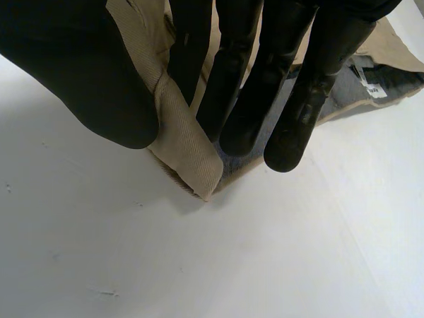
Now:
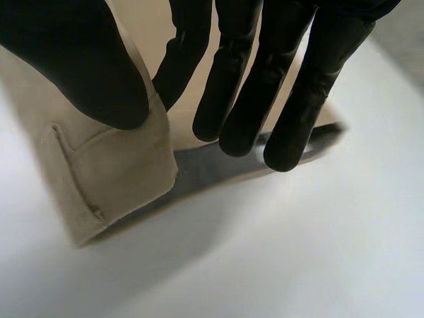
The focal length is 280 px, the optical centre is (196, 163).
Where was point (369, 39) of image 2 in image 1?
[414, 4]
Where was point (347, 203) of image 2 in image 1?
[388, 190]
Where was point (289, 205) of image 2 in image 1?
[330, 186]
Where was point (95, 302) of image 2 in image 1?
[84, 298]
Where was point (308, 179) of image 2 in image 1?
[351, 156]
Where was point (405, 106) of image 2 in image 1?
out of view
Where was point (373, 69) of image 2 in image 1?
[414, 40]
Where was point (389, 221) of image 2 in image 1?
out of view
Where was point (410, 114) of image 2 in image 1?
out of view
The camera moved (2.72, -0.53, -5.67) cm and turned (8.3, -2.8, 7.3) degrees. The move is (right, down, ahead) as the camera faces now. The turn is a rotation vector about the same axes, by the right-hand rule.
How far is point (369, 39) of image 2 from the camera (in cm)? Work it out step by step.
In image 1: (414, 4)
Lens distortion: small
With the camera's turn undone = (414, 4) rotated by (-8.3, 2.8, -7.3) degrees = (400, 24)
Shift in x = 400 − 369 = 31 px
Pixels from centre = 400 − 196 = 204 px
Depth = (focal length × move right − pixels from centre × move ahead) ÷ shift = (280 × 2.72 − 204 × (-5.67)) ÷ 31 = (761.6 − (-1156.68)) ÷ 31 = 1918.28 ÷ 31 = 61.9 cm
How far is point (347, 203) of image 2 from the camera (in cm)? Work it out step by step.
In image 1: (388, 190)
Lens distortion: small
With the camera's turn undone = (388, 190) rotated by (-8.3, 2.8, -7.3) degrees = (417, 206)
Shift in x = 417 − 347 = 70 px
Pixels from centre = 417 − 196 = 221 px
Depth = (focal length × move right − pixels from centre × move ahead) ÷ shift = (280 × 2.72 − 221 × (-5.67)) ÷ 70 = (761.6 − (-1253.07)) ÷ 70 = 2014.67 ÷ 70 = 28.8 cm
